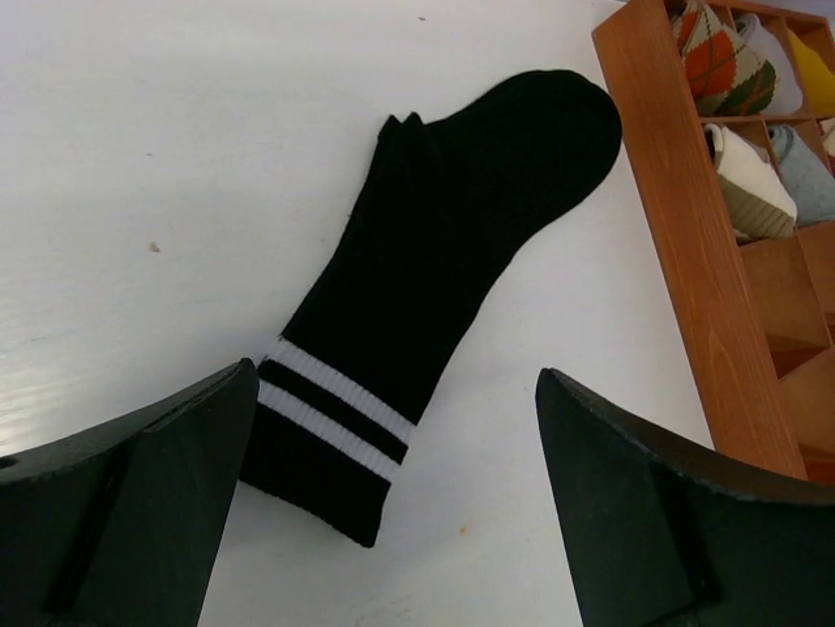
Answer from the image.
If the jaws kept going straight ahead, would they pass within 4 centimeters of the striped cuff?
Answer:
no
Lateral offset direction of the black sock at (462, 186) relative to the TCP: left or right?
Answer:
Right, no doubt.
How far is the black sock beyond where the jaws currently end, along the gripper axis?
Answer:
The black sock: 13.9 centimeters.
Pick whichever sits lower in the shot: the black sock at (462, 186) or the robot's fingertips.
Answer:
The robot's fingertips are lower in the shot.
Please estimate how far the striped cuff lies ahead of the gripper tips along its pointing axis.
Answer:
0.8 centimeters or so.
